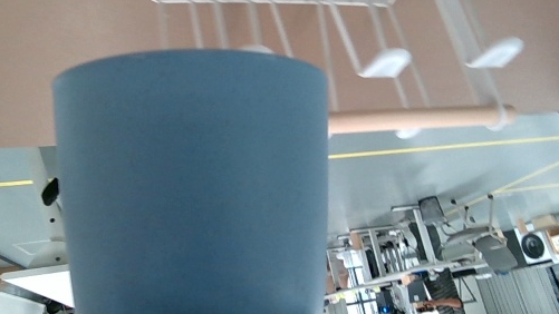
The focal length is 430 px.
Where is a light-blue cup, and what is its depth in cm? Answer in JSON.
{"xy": [195, 232], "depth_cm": 8.8}
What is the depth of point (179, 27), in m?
0.413
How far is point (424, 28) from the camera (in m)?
0.481
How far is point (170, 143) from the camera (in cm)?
8.4
